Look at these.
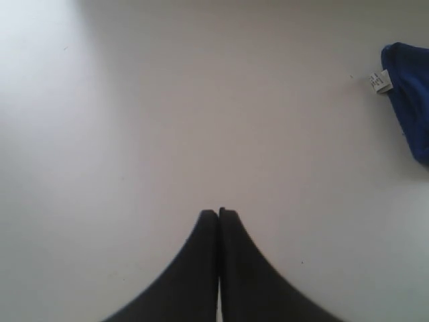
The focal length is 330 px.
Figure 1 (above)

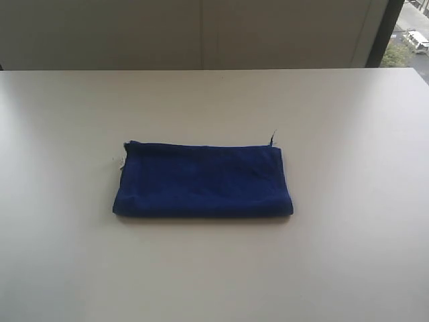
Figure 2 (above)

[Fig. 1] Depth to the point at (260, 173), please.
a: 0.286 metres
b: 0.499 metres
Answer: a
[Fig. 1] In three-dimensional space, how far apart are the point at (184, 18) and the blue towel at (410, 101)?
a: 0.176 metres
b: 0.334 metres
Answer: b
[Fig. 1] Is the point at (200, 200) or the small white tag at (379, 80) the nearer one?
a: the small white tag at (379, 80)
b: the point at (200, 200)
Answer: b
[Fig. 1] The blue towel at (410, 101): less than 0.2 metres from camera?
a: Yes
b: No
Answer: b
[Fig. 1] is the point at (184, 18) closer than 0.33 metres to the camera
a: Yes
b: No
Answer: b
